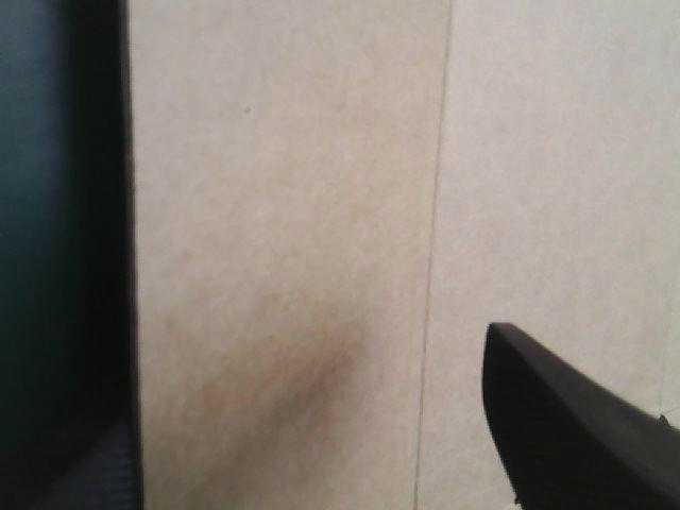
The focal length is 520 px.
Question: does the spot at pixel x=27, y=402 sit further than 2 inches away from the lens
a. No b. Yes
Answer: b. Yes

Question: Guess how far the spot at pixel x=101, y=36 is from the lens.
a. 7.0 inches b. 13.0 inches c. 3.8 inches
Answer: c. 3.8 inches

Question: Is the spot at pixel x=91, y=158 at a shallower depth than the spot at pixel x=630, y=430?
a. Yes b. No
Answer: b. No

Question: How far from the camera would you say the spot at pixel x=662, y=457 is?
a. 1.3 inches b. 2.7 inches
Answer: b. 2.7 inches

Question: I want to know how far the spot at pixel x=36, y=361 is from the camera.
a. 2.6 inches b. 4.0 inches c. 6.1 inches d. 9.3 inches
Answer: b. 4.0 inches

Question: Say whether the spot at pixel x=45, y=414 is located less than 5 inches from the camera that shot this.
a. Yes b. No
Answer: a. Yes

